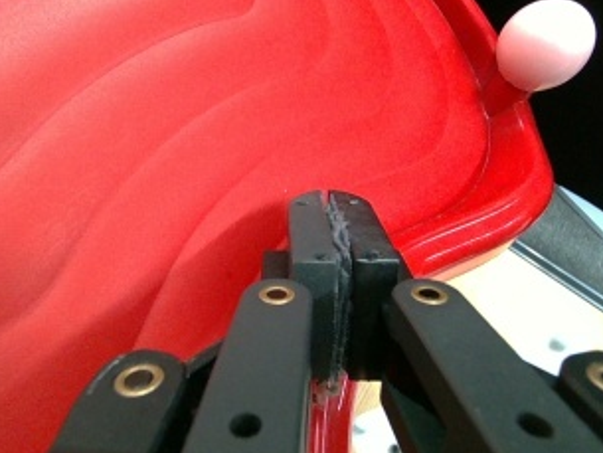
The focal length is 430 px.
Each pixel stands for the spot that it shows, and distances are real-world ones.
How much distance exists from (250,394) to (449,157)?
137 millimetres

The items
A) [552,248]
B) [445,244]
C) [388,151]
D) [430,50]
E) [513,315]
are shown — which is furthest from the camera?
[552,248]

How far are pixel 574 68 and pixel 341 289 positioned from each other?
5.56 inches

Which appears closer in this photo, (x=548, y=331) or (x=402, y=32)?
(x=402, y=32)

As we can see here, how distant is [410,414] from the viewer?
74 mm

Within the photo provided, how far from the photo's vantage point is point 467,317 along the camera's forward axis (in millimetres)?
69

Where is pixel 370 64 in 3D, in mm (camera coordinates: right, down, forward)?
(25, -60, 159)

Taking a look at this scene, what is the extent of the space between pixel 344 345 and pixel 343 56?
0.110m

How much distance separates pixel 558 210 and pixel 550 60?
64.32 inches

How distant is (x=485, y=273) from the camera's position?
0.529m

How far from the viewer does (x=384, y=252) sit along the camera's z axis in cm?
8.3

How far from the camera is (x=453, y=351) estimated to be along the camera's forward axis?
6.1cm

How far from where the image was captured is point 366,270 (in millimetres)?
80

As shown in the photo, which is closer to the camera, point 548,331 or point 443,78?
point 443,78

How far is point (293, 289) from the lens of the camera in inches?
2.90

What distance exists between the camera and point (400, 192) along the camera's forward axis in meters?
0.148

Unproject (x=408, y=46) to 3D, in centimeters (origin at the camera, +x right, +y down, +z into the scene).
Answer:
(4.2, -7.1, 16.9)

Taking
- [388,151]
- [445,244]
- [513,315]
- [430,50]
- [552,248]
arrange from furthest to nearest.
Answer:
[552,248] → [513,315] → [430,50] → [388,151] → [445,244]

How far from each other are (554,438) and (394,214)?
98 mm

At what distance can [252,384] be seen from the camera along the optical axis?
0.055m

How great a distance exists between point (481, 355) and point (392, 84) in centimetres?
12.3

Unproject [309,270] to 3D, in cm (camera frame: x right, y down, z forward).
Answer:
(0.1, 0.8, 7.9)

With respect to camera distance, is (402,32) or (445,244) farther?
(402,32)
